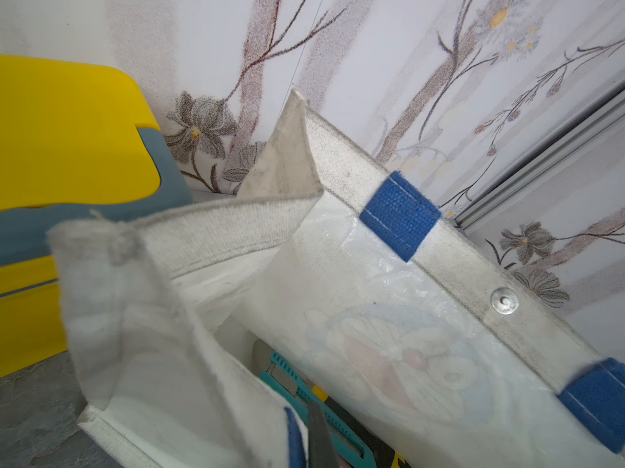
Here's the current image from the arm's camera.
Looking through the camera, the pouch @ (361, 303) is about 18.6 cm away.
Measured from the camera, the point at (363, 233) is 16.0 cm away.
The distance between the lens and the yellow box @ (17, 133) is 14.2 cm.
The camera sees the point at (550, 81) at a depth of 49.2 cm.
